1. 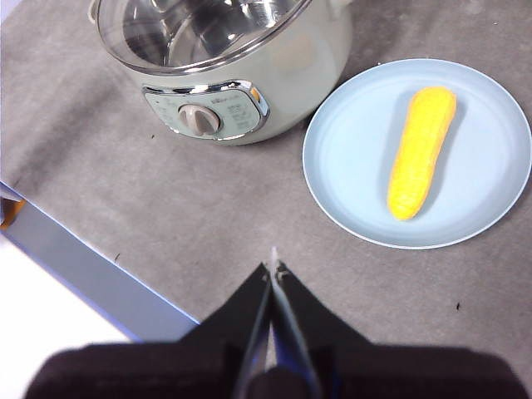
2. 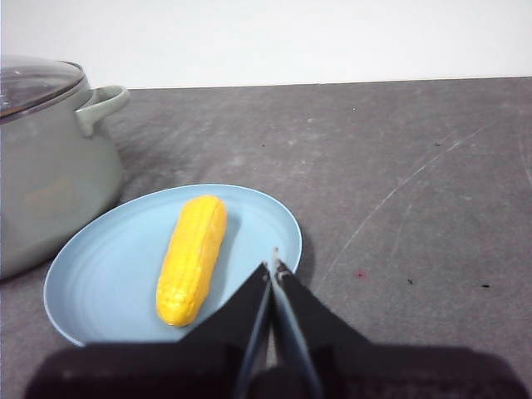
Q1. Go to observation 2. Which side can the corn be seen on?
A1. Left

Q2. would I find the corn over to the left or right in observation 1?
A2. Right

